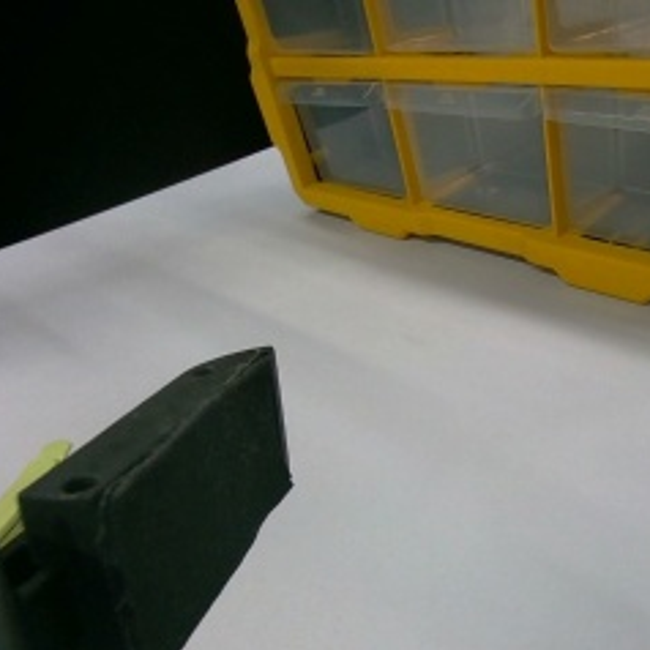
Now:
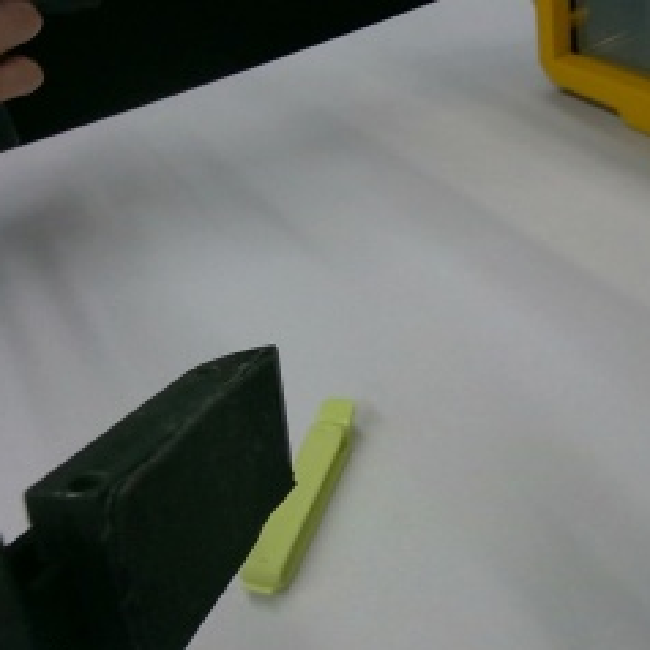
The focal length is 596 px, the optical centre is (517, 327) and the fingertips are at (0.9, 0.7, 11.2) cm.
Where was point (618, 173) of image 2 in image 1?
[343, 261]
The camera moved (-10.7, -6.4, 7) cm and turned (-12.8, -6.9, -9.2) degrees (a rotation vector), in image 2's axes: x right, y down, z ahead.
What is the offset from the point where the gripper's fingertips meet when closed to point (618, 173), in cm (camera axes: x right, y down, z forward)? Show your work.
In image 1: (343, 261)
Lens distortion: small
Corrected for the turn = (343, 261) rotated by (12.8, 6.9, 9.2) degrees = (435, 102)
Shift in x = 435 − 618 = -183 px
Pixels from centre = 435 − 517 = -82 px
Depth = (focal length × move right − pixels from centre × move ahead) / shift = (596 × (-10.7) − (-82) × 7) / (-183) = (-6377.2 − (-574)) / (-183) = -5803.2 / (-183) = 31.7 cm
Right of the camera = (x − centre x) × depth / focal length = (618 − 517) × 31.7 / 596 = 5.4 cm
Down from the camera = (y − centre y) × depth / focal length = (173 − 327) × 31.7 / 596 = -8.2 cm
Offset = (right, down, depth) − fingertips = (5.4, -8.2, 31.7) − (0.9, 0.7, 11.2) = (4.5, -8.9, 20.5) cm
Would closing now pinch that exact spot? no
